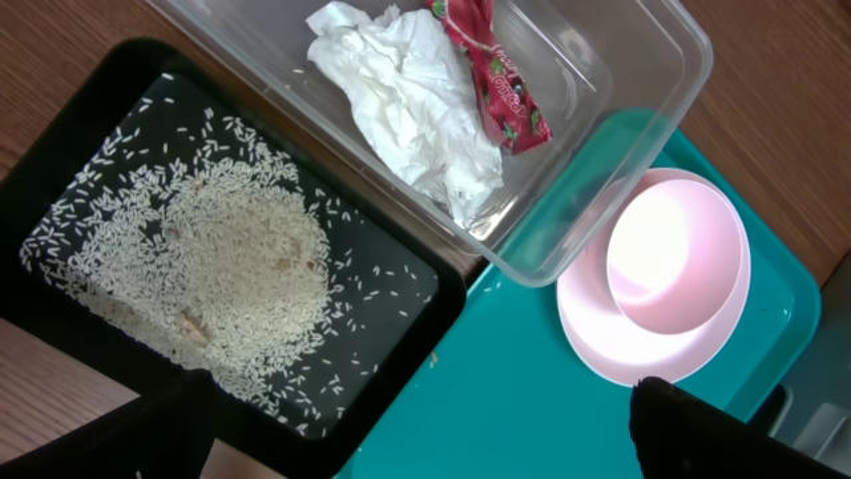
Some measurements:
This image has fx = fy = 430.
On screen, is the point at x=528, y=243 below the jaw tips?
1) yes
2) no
2) no
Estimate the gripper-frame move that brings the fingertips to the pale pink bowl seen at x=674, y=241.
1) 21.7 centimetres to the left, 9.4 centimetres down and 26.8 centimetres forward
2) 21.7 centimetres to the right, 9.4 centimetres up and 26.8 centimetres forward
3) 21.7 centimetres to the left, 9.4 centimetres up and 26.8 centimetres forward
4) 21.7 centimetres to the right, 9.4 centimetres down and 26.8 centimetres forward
4) 21.7 centimetres to the right, 9.4 centimetres down and 26.8 centimetres forward
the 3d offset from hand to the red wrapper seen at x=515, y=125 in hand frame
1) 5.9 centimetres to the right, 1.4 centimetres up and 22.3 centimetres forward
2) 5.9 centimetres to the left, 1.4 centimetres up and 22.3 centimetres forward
1) 5.9 centimetres to the right, 1.4 centimetres up and 22.3 centimetres forward
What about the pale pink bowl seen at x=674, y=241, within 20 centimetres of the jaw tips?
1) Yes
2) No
2) No
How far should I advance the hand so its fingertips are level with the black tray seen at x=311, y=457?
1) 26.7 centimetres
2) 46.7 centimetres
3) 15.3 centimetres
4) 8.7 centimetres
3) 15.3 centimetres
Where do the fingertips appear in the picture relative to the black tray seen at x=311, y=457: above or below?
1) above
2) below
1) above
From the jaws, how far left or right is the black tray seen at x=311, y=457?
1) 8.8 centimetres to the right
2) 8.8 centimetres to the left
2) 8.8 centimetres to the left
